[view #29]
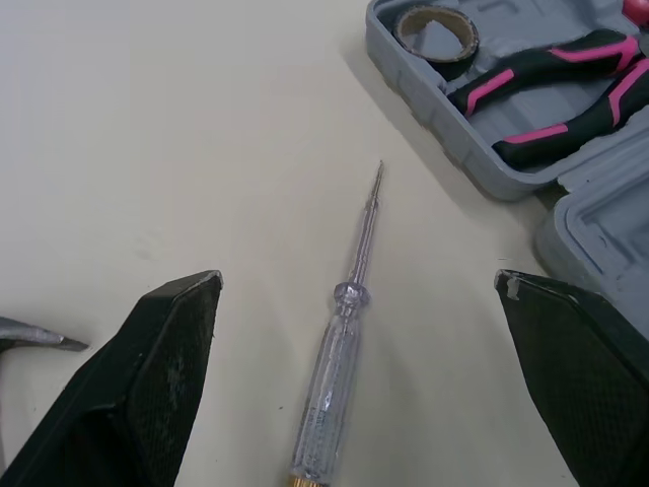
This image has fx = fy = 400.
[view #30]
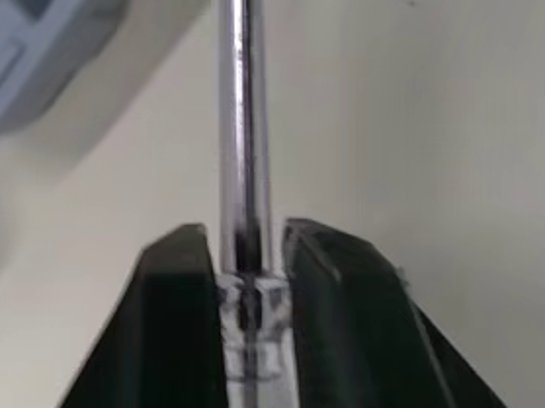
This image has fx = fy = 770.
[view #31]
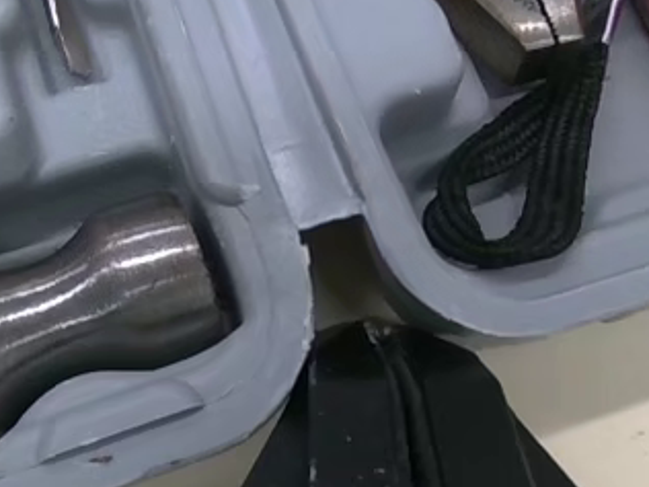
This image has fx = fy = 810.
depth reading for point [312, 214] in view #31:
3.4 inches.
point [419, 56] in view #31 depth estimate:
3.9 inches.
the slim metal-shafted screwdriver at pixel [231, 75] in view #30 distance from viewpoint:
4.1 inches.
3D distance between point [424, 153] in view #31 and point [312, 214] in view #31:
0.8 inches.
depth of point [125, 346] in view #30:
2.9 inches.
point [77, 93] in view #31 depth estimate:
3.8 inches.
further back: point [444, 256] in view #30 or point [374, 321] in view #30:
Point [444, 256] in view #30.
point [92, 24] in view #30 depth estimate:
5.2 inches.
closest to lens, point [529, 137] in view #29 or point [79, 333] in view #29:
Point [79, 333] in view #29.
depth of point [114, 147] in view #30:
5.7 inches.
